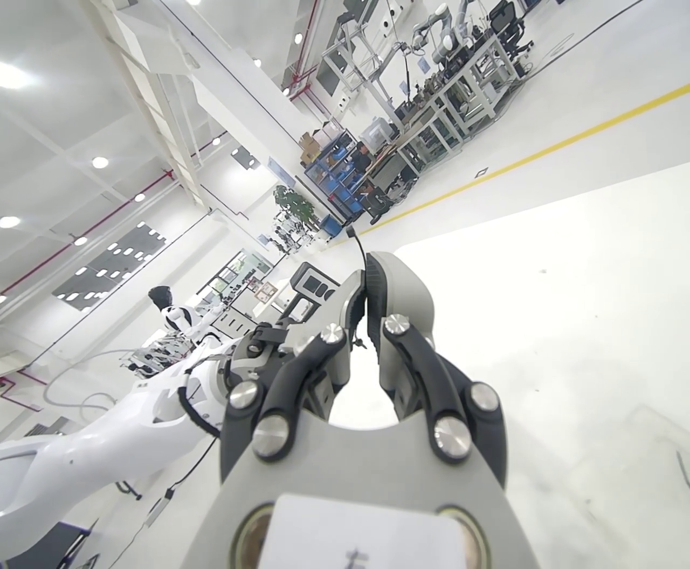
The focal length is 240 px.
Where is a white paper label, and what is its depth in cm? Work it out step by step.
Location: (310, 532)
Opposite edges: (268, 531), (461, 531)
Apparent span = 461 - 268 = 193 px
Real span ≈ 3.5 cm
Distance = focal length · real span / apparent span = 240 · 3.5 / 193 = 4.4 cm
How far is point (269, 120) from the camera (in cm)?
444.3
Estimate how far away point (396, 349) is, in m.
0.08
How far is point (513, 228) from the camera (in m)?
0.48
